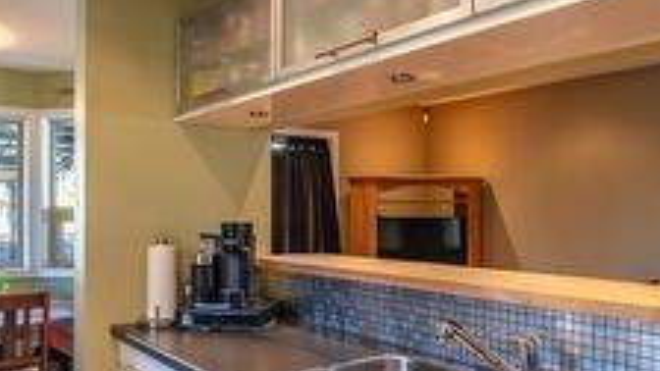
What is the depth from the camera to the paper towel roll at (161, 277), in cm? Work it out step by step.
Opposite edges: (162, 239), (162, 326)
True span across the view ≈ 34.1 cm
Apparent span = 326 - 239 = 87 px
Focal length ≈ 660 px
Distance = focal length · true span / apparent span = 660 · 34.1 / 87 = 258.7 cm
